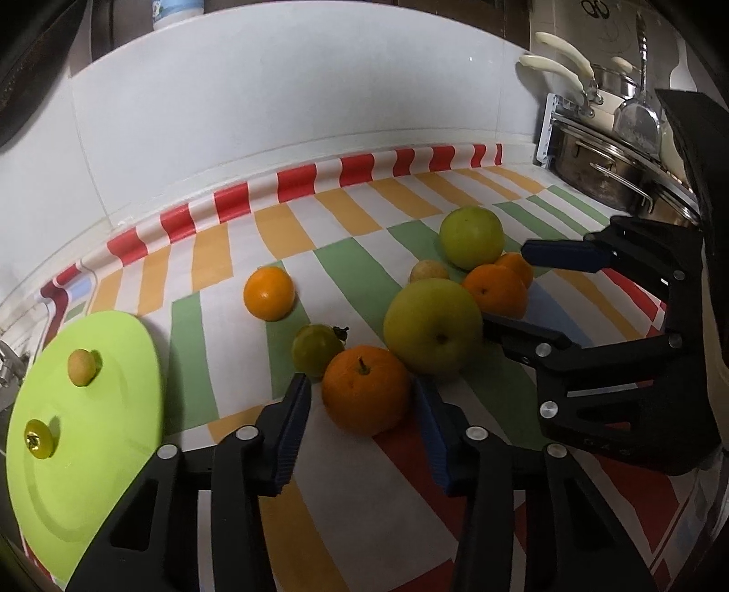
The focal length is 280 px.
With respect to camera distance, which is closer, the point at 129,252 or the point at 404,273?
the point at 404,273

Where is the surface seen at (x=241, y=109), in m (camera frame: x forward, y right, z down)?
(0.219, -0.126, -0.210)

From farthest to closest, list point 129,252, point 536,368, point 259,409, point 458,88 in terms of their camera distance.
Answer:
1. point 458,88
2. point 129,252
3. point 259,409
4. point 536,368

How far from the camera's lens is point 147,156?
19.7cm

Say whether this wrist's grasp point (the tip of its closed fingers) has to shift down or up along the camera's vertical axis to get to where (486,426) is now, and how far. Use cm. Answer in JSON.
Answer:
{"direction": "down", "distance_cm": 2.4}

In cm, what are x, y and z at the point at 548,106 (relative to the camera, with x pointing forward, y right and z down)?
(33.6, 35.6, -38.7)

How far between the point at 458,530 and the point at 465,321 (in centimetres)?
9.5

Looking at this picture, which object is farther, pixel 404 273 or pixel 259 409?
pixel 404 273

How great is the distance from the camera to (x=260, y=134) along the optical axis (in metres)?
0.25

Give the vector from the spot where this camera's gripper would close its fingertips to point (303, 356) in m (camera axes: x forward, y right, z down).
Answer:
(0.004, -0.028, -0.012)

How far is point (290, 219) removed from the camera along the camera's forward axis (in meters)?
0.27

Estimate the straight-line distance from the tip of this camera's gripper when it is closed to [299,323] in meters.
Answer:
0.06

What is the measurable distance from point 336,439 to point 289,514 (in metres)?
0.04

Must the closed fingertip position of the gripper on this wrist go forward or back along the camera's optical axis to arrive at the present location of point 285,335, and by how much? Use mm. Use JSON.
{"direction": "forward", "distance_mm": 37}

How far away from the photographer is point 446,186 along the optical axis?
1.048ft

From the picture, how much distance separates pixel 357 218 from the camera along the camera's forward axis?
10.31 inches

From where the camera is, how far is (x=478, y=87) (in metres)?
0.30

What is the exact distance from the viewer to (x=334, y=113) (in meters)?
0.27

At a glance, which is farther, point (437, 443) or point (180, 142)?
point (180, 142)

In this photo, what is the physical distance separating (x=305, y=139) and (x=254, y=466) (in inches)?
12.75

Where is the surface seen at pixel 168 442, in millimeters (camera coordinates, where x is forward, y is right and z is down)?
(115, -107, 73)

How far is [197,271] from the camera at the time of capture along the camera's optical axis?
8.57 inches

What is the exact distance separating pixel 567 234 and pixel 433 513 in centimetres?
31.0

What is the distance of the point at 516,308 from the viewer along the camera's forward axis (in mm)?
145

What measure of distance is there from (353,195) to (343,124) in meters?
0.10

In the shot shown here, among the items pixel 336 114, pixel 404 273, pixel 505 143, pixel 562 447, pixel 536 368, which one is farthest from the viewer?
pixel 505 143

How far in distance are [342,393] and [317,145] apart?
11.57 inches
